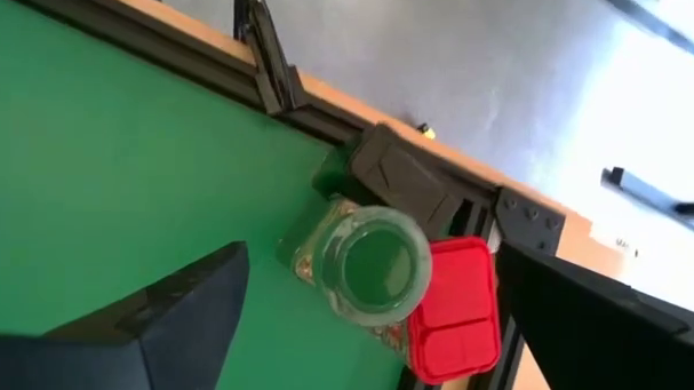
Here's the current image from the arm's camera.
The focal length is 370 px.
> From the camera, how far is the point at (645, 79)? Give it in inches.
67 inches
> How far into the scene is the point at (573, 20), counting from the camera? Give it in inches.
63 inches
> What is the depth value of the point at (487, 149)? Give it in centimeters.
144 centimeters
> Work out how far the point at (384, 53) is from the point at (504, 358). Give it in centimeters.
123 centimeters
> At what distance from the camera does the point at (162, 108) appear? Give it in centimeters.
23 centimeters
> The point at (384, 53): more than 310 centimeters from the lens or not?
no
